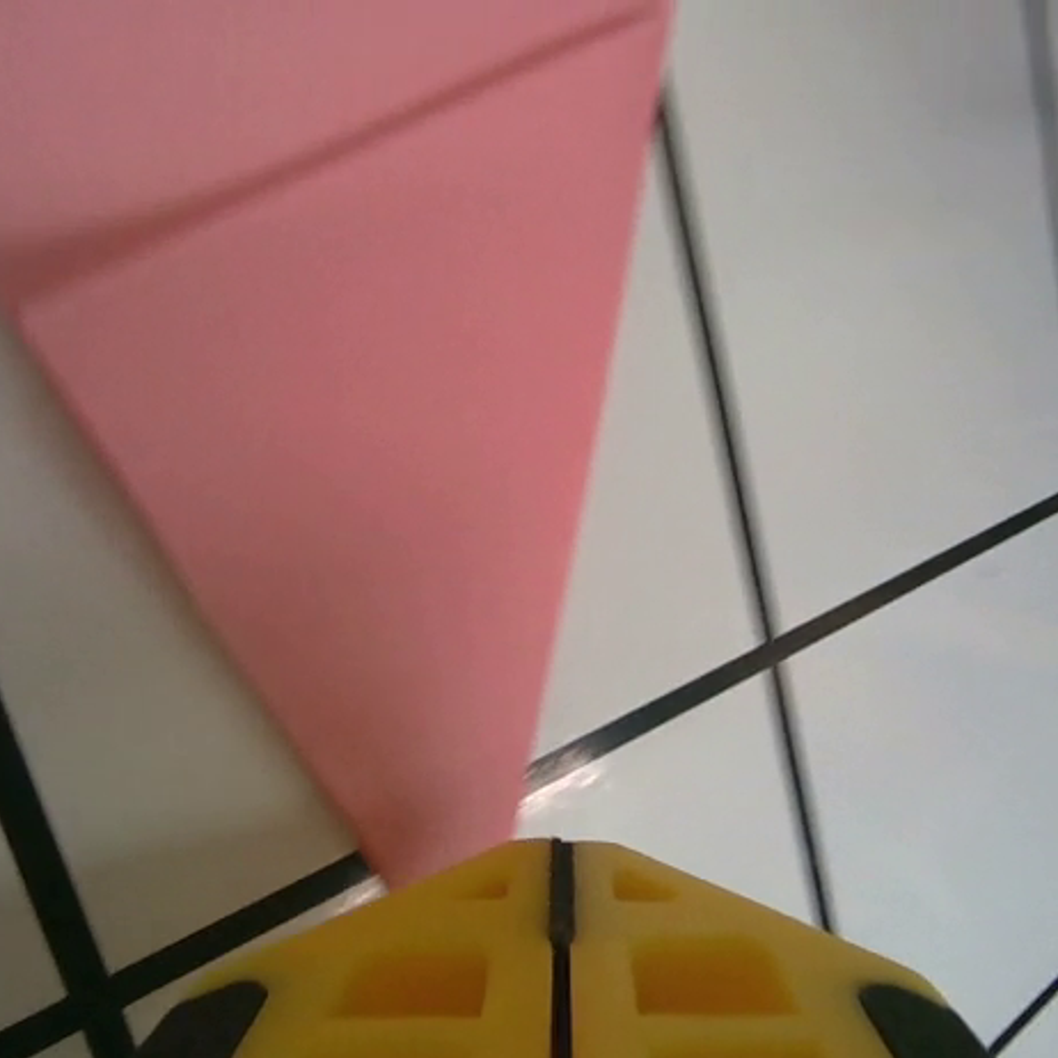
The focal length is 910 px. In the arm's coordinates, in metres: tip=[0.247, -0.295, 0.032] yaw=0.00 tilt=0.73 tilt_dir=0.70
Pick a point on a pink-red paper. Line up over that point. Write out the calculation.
Pink-red paper: pixel (303, 246)
Going straight down, the gripper lands at: (458, 826)
Gap right in the image ≈ -0.019 m
Gap up in the image ≈ 0.069 m
Image right, in the arm's axes = (cos(yaw), sin(yaw)) = (cos(0.00), sin(0.00)) = (1.000, 0.000)
Image up, in the arm's axes = (-sin(yaw), cos(yaw)) = (0.000, 1.000)
Move = gap right × image right + gap up × image up = -0.019 × (1.000, 0.000) + 0.069 × (0.000, 1.000) = (-0.019, 0.069) m
Target = tip + move = (0.247, -0.295) + (-0.019, 0.069) = (0.228, -0.226) m
Distance to move = √((-0.019)² + 0.069²) = 0.072 m
Lined up already (within 0.02 m)? 0.072 ≥ 0.02, so no
